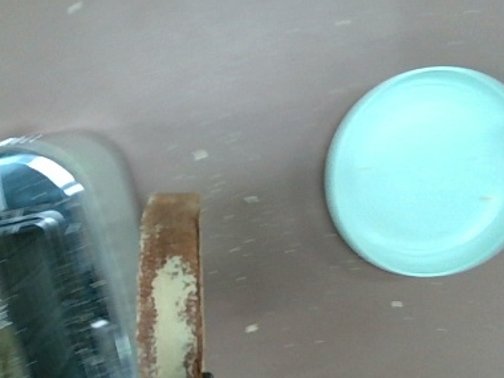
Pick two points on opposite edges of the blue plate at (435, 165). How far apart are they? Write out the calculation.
Real size ≈ 19.8 cm
Edge pixels: (434, 68), (434, 275)
Size in pixels = 275 − 68 = 207 px
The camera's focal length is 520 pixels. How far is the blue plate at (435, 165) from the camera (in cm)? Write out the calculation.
Depth = focal length × real size / size in pixels = 520 × 19.8 / 207 = 49.7 cm
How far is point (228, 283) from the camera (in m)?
0.519
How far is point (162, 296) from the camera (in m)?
0.137
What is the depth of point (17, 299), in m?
0.339
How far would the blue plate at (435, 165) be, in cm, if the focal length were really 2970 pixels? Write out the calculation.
Depth = focal length × real size / size in pixels = 2970 × 19.8 / 207 = 284.1 cm
